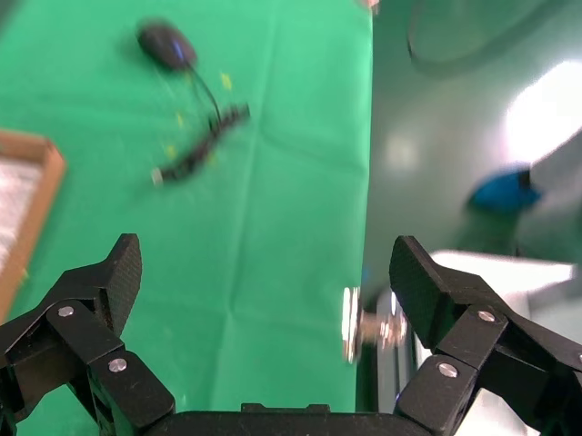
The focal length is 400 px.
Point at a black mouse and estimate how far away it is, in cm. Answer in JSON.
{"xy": [165, 44], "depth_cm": 58.7}
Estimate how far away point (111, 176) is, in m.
0.51
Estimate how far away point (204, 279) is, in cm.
45.9
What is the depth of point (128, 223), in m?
0.48
